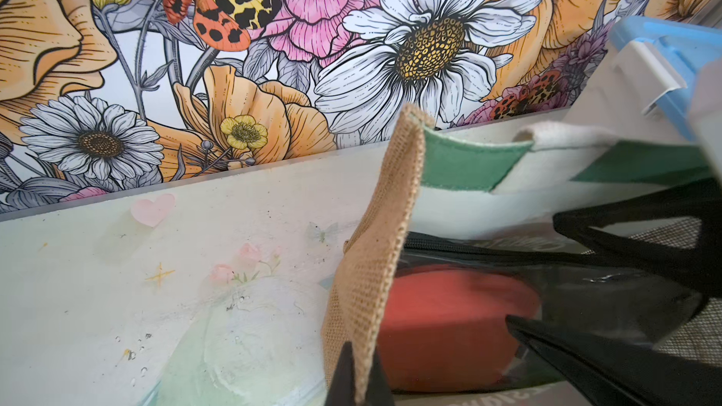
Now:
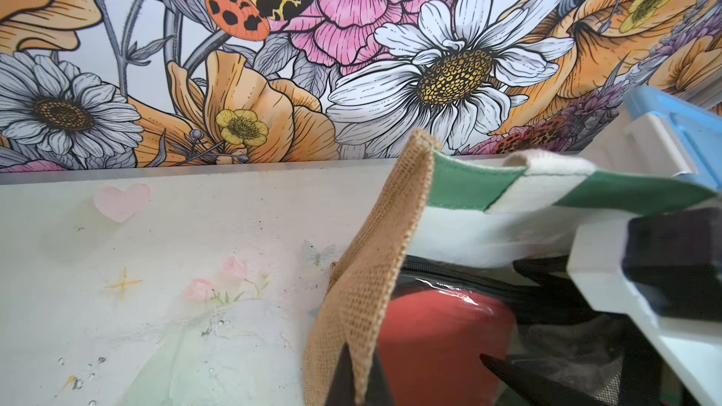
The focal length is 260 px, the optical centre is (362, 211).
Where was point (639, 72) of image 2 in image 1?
[629, 6]
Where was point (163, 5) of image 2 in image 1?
[161, 35]
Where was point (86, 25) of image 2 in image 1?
[107, 64]
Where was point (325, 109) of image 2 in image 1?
[314, 102]
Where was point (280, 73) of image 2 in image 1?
[267, 76]
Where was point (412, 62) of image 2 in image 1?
[385, 43]
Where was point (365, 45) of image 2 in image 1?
[336, 35]
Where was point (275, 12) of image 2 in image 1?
[251, 22]
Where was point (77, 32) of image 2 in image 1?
[101, 72]
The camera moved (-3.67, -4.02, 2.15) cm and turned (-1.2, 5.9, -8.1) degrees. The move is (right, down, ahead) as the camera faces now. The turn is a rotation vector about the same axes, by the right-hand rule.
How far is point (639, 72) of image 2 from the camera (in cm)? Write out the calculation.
In image 1: (629, 6)
Lens distortion: small, but non-square pixels can throw off triangulation
Depth by eye ≈ 43.1 cm
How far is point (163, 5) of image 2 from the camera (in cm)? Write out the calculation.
In image 1: (161, 35)
Lens distortion: small, but non-square pixels can throw off triangulation
Depth by eye ≈ 21.8 cm
